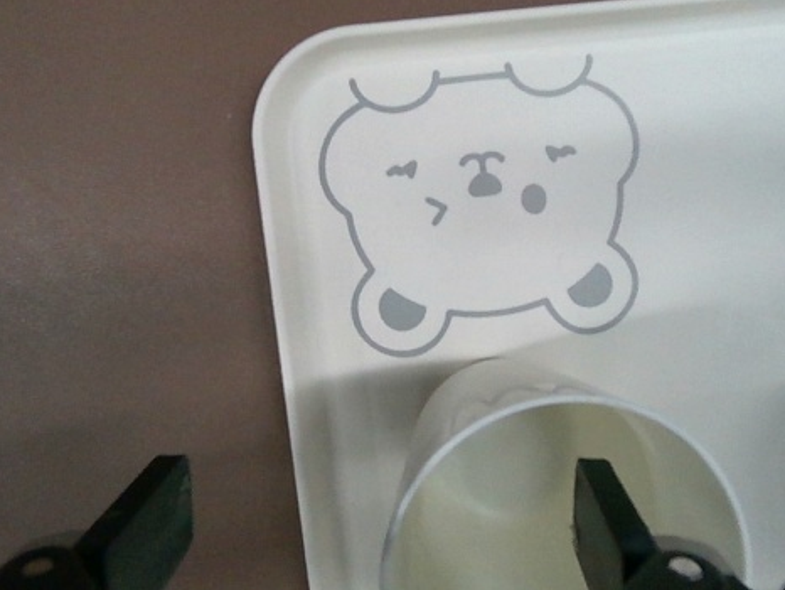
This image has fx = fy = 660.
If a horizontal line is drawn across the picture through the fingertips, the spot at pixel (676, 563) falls below it.
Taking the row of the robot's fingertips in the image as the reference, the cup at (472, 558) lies below it.
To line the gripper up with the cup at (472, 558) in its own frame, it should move 2.6 centimetres to the right and 4.2 centimetres down.
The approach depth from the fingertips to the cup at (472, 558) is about 4.2 centimetres.
